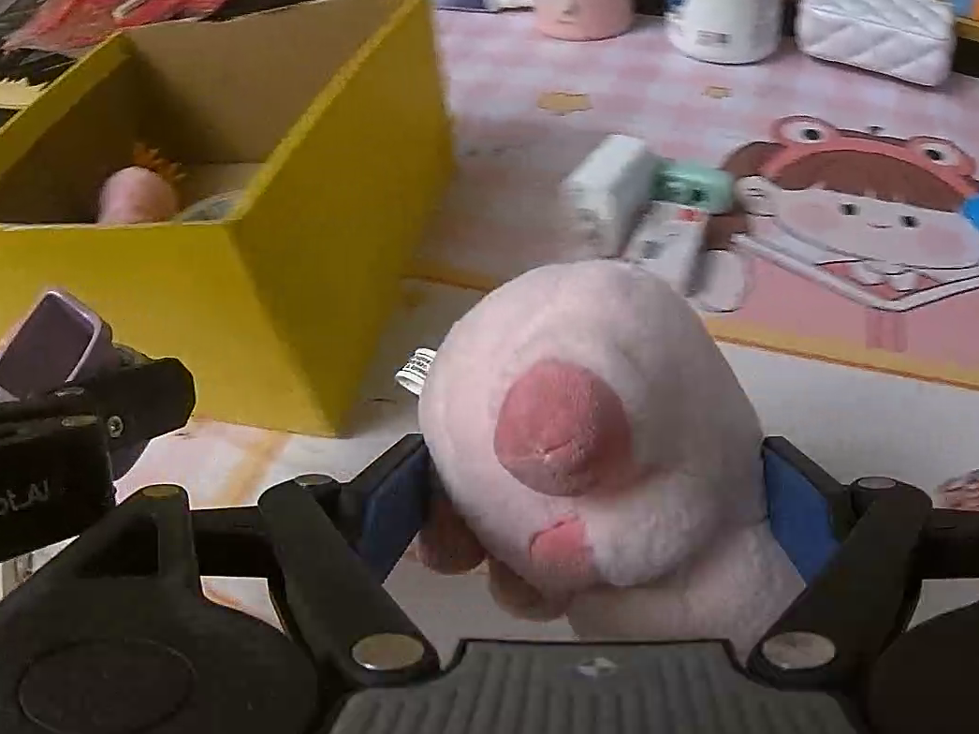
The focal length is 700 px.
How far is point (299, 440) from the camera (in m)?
0.280
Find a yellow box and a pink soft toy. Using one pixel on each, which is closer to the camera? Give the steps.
Yellow box: pixel (276, 284), depth ≈ 23.0 cm
Pink soft toy: pixel (593, 436), depth ≈ 9.9 cm
Comparison: 9.9 < 23.0
Answer: pink soft toy
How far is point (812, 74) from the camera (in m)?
0.510
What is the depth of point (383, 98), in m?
0.307
